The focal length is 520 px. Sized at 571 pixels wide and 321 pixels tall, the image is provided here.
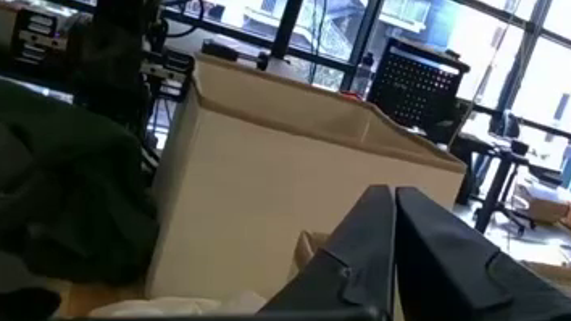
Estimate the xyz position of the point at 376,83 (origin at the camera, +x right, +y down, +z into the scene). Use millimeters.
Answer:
(484, -408, 2710)

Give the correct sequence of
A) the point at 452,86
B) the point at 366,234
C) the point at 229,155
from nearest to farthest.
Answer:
1. the point at 366,234
2. the point at 229,155
3. the point at 452,86

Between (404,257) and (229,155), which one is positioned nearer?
(404,257)

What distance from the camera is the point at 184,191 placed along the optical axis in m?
0.482

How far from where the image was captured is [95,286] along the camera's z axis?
53.2 cm

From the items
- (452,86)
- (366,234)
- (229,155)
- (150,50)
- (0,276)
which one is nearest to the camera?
(366,234)

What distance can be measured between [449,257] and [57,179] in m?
0.535

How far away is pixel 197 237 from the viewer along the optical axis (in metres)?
0.501

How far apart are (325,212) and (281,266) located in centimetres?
7.0

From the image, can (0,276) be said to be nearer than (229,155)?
Yes

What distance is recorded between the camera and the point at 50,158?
21.21 inches

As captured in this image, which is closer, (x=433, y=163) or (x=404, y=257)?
(x=404, y=257)

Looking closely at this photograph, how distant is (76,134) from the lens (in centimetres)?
55.1

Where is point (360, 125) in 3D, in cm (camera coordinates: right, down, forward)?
(12.1, -5.7, 82.8)

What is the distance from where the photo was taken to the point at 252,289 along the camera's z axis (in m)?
0.533

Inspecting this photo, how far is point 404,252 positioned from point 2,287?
34.9 centimetres

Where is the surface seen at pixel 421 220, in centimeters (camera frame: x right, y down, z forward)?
(2.2, 1.0, 8.5)

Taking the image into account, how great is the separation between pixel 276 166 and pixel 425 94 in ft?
8.041

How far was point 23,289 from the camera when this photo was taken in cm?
39.1

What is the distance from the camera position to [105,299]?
51.6cm

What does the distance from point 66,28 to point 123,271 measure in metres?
0.268

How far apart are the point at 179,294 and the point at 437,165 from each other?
0.923 ft

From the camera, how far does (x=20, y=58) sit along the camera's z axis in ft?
1.925
